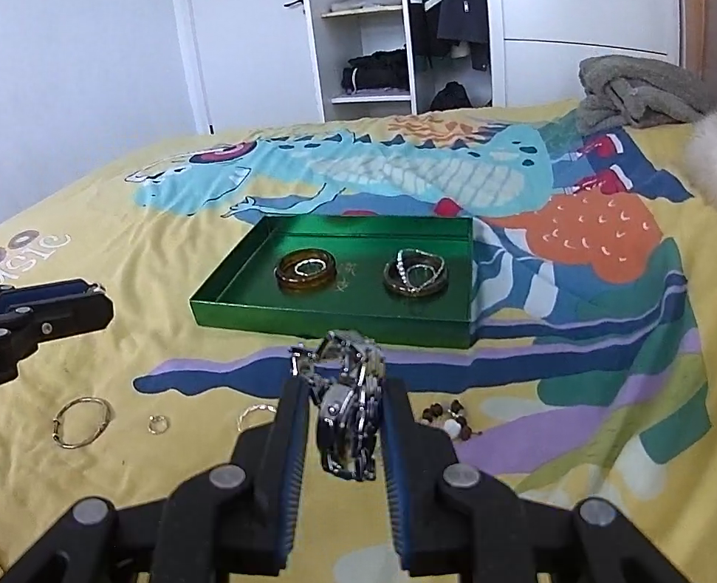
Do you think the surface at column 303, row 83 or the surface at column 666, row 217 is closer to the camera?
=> surface at column 666, row 217
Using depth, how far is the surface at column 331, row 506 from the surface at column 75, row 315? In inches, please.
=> 8.4
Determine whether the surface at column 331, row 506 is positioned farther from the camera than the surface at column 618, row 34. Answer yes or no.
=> no
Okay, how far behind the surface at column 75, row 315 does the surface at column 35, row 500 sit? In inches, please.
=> 4.8
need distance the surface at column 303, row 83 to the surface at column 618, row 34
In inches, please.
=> 64.7
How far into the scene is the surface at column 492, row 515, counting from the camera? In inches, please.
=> 2.6
